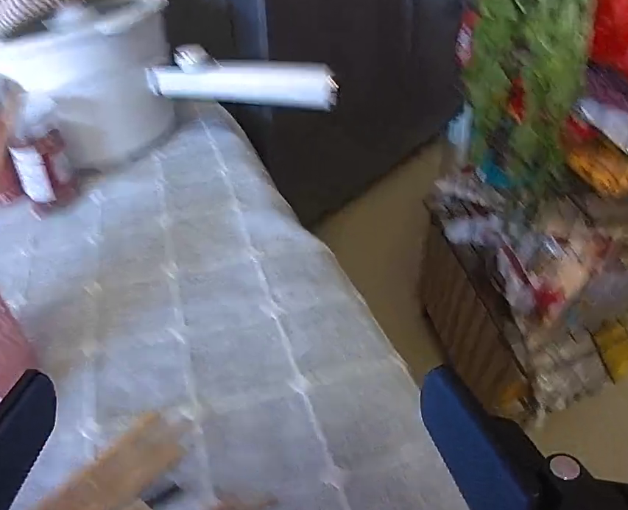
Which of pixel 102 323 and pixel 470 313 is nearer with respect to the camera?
pixel 102 323

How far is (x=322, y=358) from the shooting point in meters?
0.314

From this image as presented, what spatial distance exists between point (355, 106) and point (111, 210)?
539mm

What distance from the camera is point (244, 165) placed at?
19.97 inches

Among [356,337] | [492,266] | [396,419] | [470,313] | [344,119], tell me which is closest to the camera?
[396,419]

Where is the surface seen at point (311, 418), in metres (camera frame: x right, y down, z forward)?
(0.000, 0.104, 0.277)

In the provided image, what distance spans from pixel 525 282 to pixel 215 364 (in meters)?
0.315

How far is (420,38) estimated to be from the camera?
917mm

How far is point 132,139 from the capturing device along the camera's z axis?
1.634ft

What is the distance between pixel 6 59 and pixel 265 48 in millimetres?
351

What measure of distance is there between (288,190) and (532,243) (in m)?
0.469

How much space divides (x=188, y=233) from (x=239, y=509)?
0.872 ft

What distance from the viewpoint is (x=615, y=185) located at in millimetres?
306

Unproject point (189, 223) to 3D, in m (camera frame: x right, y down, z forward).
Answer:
(-0.121, -0.031, 0.429)

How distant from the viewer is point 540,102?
0.291 meters

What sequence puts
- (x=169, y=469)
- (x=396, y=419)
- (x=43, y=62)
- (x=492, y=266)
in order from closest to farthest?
(x=169, y=469)
(x=396, y=419)
(x=43, y=62)
(x=492, y=266)

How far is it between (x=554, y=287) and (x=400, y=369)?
0.194m

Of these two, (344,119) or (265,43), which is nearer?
(265,43)

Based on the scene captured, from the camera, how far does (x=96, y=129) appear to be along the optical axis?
1.499 feet

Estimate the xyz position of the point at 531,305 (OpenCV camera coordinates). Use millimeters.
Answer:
(224, 51, 425)

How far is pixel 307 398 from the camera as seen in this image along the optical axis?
289 mm

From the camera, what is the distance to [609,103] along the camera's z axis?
317 mm

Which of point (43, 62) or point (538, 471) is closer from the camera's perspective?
point (538, 471)
